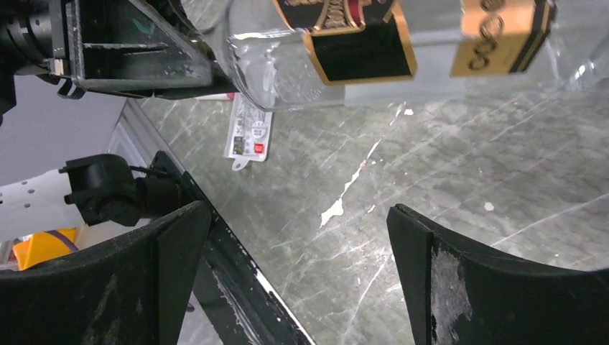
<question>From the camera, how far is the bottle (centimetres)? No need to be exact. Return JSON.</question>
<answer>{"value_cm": 15}</answer>
